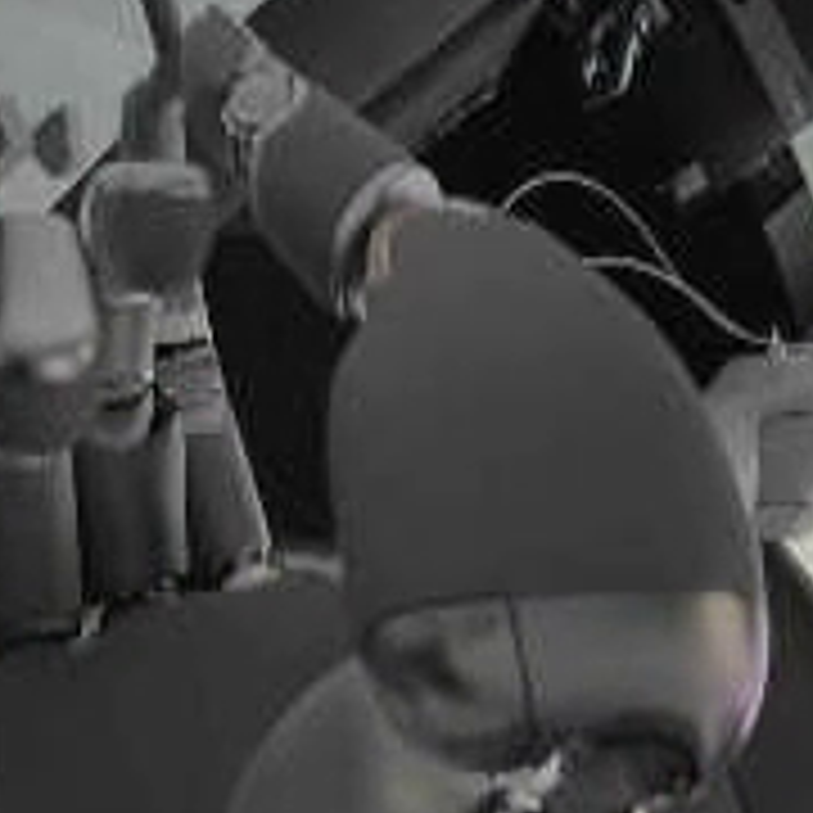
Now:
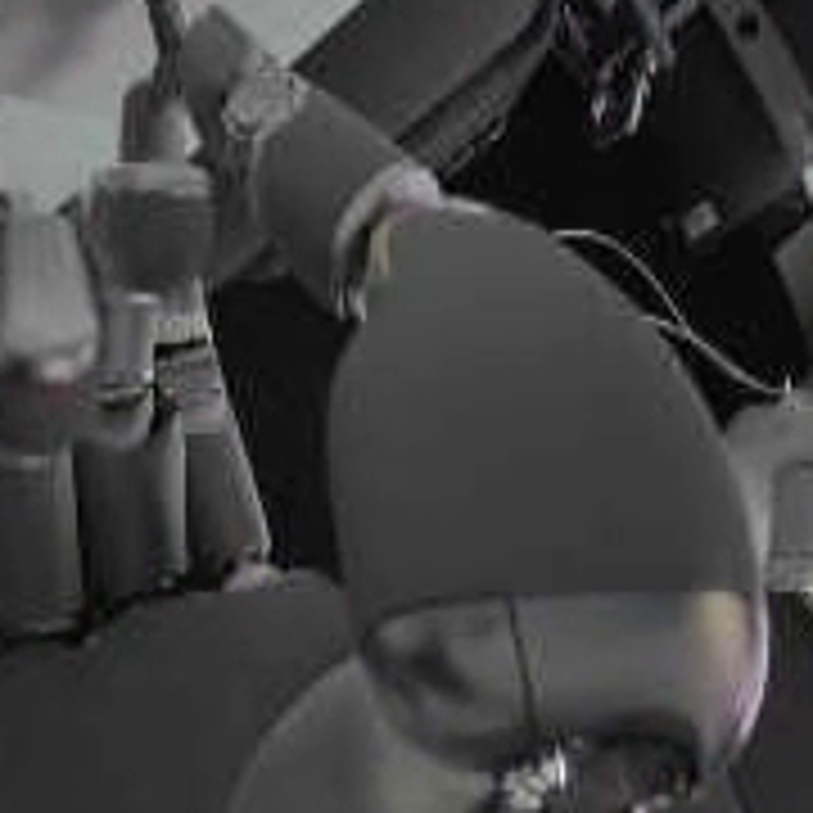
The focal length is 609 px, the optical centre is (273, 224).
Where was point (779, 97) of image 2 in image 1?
[770, 61]
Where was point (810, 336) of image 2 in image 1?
[799, 306]
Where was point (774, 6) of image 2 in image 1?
out of view
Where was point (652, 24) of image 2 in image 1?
out of view
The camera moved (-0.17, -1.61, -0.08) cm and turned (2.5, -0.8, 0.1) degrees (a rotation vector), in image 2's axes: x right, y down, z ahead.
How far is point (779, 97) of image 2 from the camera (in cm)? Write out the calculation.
In image 1: (770, 61)
Lens distortion: too large to triangulate
Estimated depth ≈ 88.9 cm
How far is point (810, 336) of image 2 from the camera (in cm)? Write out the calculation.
In image 1: (799, 306)
Lens distortion: too large to triangulate
Estimated depth ≈ 273.0 cm
